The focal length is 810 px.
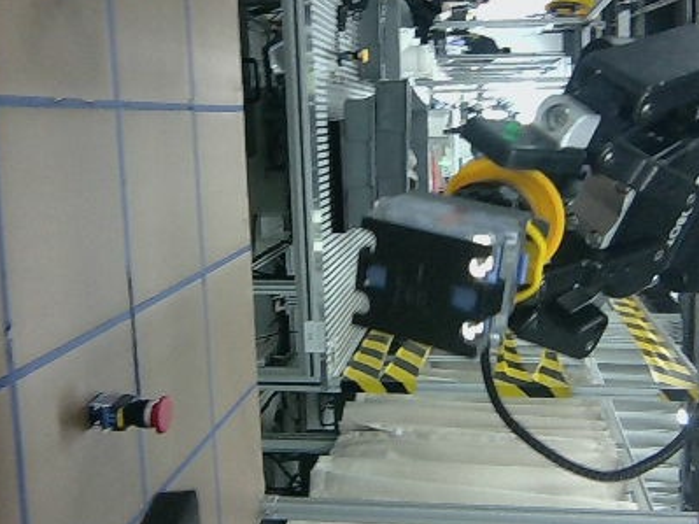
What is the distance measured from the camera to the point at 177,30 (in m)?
1.092

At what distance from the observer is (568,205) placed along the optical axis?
34.5 cm

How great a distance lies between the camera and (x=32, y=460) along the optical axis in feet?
2.515

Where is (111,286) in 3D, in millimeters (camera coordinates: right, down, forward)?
(-263, 26, 914)

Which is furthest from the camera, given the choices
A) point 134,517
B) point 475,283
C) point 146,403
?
point 134,517

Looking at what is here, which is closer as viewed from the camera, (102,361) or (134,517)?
(102,361)

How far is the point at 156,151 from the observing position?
3.375 feet

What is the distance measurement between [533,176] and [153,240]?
0.769 metres

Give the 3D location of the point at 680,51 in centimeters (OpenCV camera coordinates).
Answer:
(13.6, -8.6, 32.4)

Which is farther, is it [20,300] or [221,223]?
[221,223]

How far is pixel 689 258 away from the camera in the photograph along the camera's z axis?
1.231 feet

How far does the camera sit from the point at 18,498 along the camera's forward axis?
2.455ft

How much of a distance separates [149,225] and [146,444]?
0.872 feet

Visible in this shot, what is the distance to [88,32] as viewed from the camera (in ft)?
2.798

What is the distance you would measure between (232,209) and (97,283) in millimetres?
472

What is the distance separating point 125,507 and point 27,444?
235 mm

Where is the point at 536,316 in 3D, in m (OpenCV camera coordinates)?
(0.088, 0.025, 0.379)

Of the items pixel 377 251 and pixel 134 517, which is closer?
pixel 377 251

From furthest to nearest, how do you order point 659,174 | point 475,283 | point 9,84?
point 9,84 → point 659,174 → point 475,283

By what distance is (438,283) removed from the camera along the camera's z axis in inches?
12.31

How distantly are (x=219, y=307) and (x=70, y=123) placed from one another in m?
0.510

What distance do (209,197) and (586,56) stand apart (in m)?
0.953

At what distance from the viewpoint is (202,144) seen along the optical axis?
1193mm
